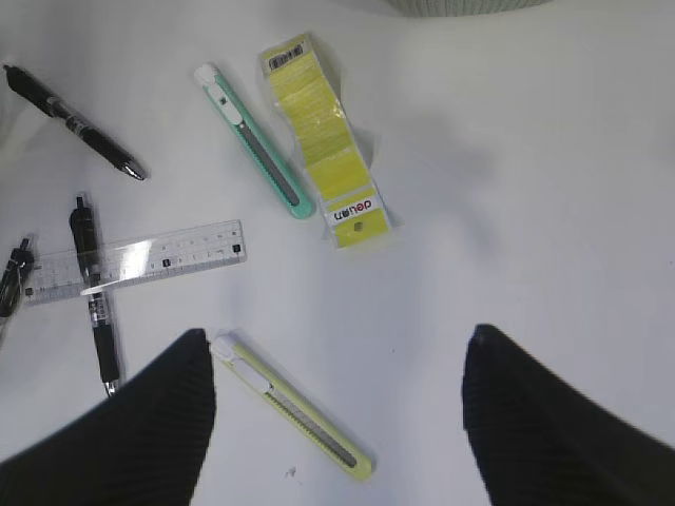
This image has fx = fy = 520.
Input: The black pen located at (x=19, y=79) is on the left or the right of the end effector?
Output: Left
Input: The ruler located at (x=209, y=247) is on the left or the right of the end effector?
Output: Left
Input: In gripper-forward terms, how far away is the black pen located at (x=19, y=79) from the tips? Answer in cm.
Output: Around 30.7 centimeters
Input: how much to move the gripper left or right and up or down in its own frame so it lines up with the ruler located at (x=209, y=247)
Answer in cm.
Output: 8.2 centimeters to the left and 8.3 centimeters down
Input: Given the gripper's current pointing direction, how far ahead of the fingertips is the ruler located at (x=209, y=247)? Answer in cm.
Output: Around 22.4 centimeters
